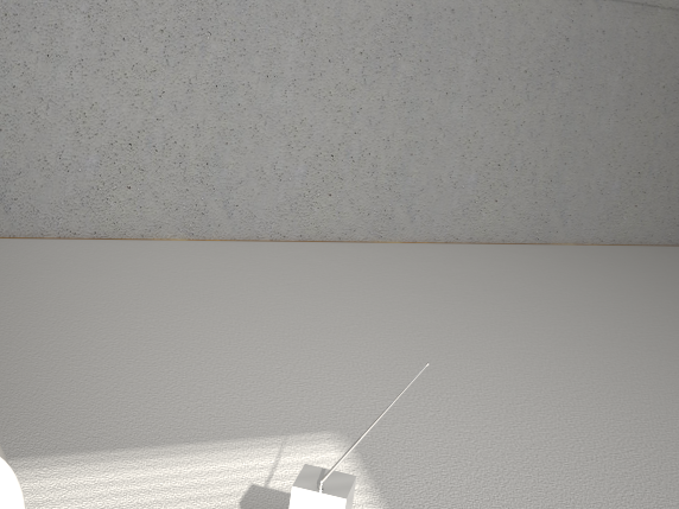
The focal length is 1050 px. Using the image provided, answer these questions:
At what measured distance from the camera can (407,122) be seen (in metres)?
4.49

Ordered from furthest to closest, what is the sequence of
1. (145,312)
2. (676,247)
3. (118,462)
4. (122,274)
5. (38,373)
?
(676,247) > (122,274) > (145,312) > (38,373) > (118,462)

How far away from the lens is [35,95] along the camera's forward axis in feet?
12.1

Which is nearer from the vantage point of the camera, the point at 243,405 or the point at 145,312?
the point at 243,405

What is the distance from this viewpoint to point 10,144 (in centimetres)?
370

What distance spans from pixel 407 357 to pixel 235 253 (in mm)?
1106

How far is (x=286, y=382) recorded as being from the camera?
2819 millimetres

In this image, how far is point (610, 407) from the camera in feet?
9.84

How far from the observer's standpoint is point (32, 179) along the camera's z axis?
12.4 ft

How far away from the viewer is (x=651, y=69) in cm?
510

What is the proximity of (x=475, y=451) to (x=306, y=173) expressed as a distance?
1.97 meters

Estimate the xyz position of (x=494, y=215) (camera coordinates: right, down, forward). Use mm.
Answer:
(710, -182, 4859)

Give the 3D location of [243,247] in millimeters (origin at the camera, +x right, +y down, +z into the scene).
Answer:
(-375, -30, 4143)

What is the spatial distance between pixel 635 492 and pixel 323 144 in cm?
221

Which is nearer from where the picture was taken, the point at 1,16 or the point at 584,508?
the point at 584,508

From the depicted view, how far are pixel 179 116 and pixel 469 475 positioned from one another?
6.71 feet

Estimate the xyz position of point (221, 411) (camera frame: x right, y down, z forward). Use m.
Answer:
(-0.28, 0.37, 2.58)

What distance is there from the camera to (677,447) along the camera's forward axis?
279 centimetres

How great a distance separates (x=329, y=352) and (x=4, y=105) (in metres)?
1.51

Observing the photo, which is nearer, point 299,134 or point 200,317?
point 200,317

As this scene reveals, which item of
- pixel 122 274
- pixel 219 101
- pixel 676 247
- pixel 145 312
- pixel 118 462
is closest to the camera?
pixel 118 462

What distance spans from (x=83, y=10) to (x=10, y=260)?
3.04 ft

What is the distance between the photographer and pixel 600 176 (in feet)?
16.8
